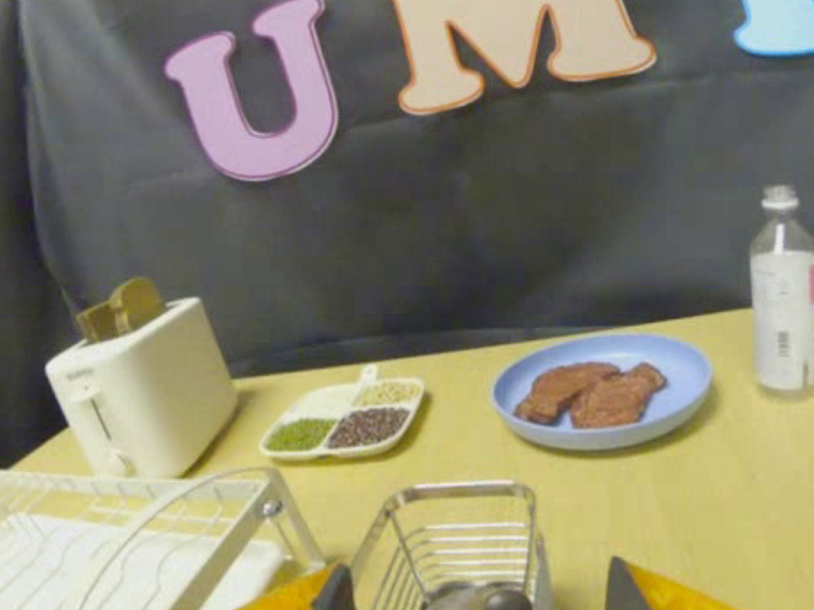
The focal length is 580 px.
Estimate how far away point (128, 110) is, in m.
0.794
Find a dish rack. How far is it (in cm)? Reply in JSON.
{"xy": [46, 573], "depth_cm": 36.4}
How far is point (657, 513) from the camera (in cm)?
37.1
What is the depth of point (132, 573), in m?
0.358
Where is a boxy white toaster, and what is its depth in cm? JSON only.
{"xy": [140, 383], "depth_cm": 50.8}
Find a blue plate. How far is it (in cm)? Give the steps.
Location: (621, 348)
Edge pixels: (492, 391), (706, 391)
Size in the image = 706 - 492 = 214 px
Actual size ≈ 20.2 cm
Distance from the camera = focal length × actual size / size in the image = 580 × 20.2 / 214 = 54.7 cm
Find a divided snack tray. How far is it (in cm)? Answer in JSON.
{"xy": [376, 396], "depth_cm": 61.8}
